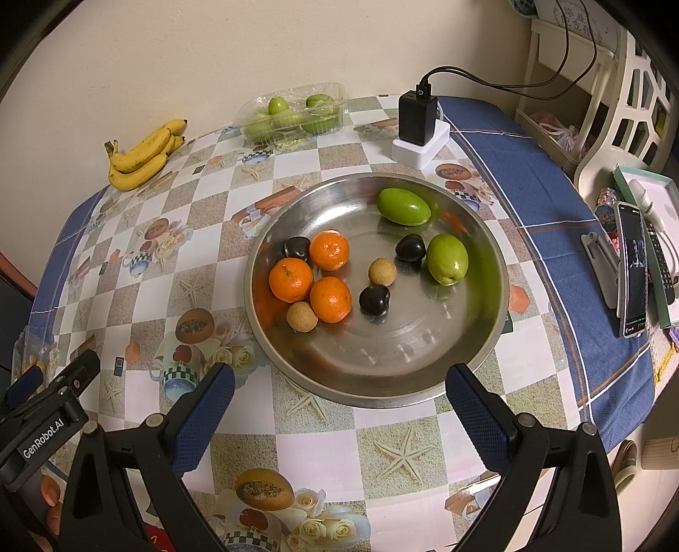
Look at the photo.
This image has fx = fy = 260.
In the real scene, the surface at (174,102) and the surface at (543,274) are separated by 71.7 cm, point to point.
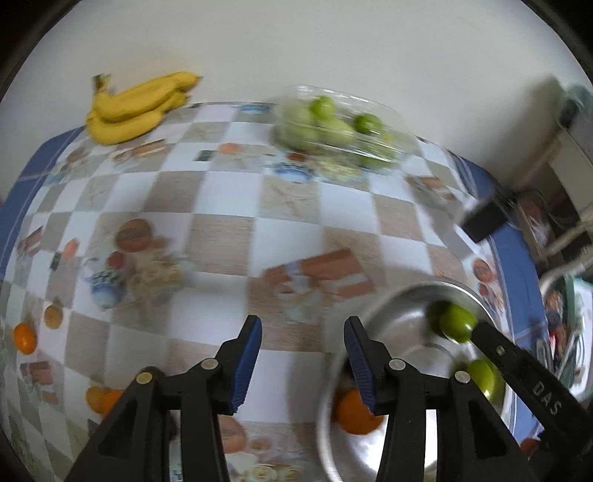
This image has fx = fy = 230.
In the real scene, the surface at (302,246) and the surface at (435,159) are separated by 33.2 cm, point to point.
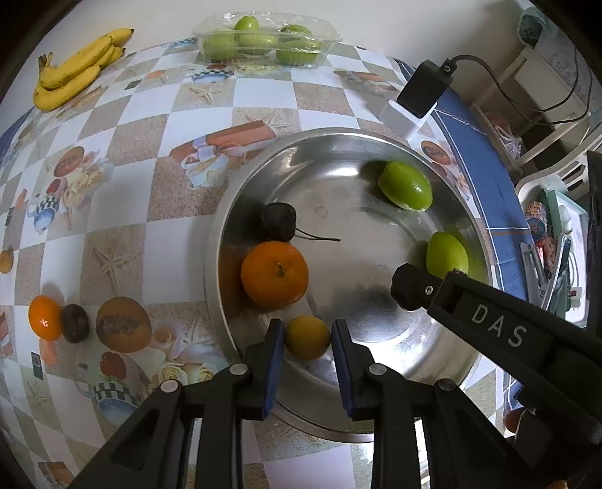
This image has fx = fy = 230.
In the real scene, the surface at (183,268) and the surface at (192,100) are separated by 18.1 cm, point to point.
